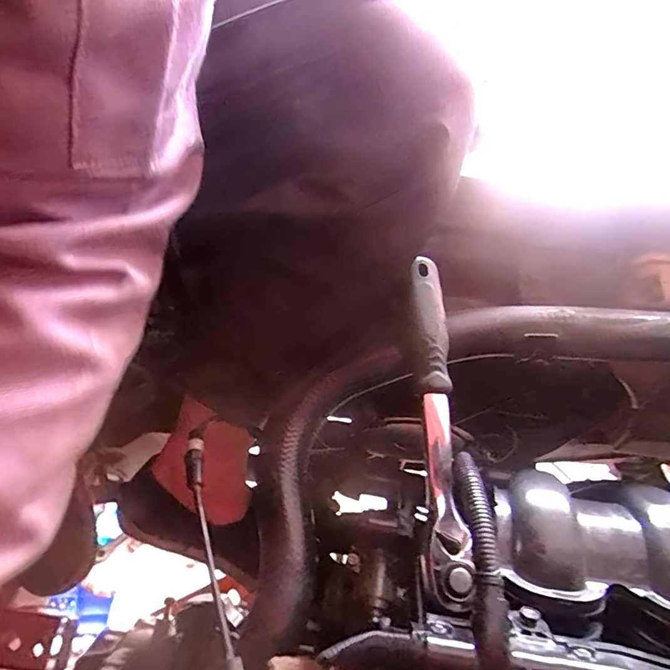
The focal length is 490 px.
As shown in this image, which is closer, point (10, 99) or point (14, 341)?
point (10, 99)

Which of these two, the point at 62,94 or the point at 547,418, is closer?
the point at 62,94

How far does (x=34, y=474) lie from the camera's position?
0.198 metres

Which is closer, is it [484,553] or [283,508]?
[484,553]

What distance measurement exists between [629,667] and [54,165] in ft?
1.202

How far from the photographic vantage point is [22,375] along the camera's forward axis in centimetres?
19.2

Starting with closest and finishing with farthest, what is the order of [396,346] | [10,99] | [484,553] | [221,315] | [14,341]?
[10,99] < [14,341] < [484,553] < [396,346] < [221,315]

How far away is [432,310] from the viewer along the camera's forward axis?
365 mm

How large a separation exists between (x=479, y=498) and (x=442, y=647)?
0.090m

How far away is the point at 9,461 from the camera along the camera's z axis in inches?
7.50

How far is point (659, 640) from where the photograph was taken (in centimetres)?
29.2

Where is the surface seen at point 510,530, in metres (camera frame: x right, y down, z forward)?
(0.122, 0.135, 0.336)

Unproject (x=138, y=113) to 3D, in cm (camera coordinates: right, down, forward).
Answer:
(-7.4, -8.3, 18.2)

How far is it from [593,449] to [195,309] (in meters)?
0.558

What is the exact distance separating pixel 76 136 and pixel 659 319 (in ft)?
1.362

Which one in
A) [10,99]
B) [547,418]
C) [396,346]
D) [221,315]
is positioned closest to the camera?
[10,99]

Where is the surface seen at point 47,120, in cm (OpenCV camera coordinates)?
(-9.8, -7.3, 16.6)

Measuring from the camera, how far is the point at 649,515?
0.338 m

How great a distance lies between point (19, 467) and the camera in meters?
0.193

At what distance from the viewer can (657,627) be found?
0.294 meters

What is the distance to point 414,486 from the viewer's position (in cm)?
65.5

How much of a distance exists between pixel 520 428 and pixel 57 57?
510 mm

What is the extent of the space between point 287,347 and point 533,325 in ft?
0.668
